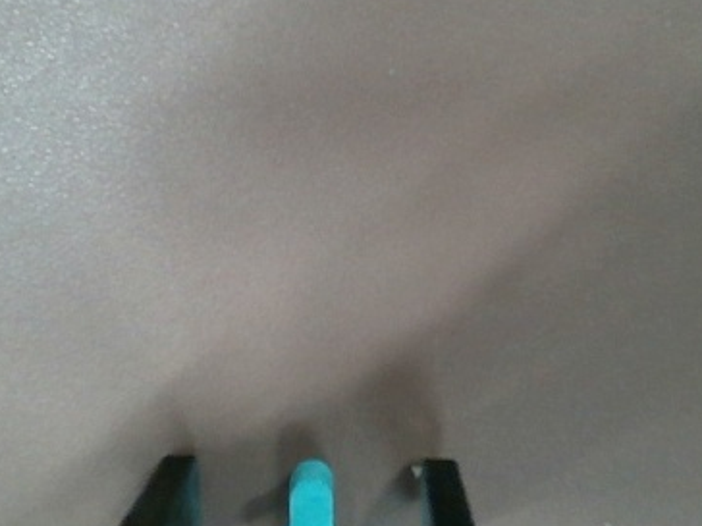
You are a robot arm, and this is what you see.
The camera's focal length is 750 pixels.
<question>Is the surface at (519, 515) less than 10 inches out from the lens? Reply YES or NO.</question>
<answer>YES</answer>
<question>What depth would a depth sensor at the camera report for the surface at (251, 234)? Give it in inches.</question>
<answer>5.8 inches</answer>
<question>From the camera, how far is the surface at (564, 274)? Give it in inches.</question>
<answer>5.9 inches</answer>
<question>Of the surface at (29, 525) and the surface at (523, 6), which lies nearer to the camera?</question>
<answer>The surface at (523, 6)</answer>
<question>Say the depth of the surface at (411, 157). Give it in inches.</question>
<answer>5.7 inches</answer>
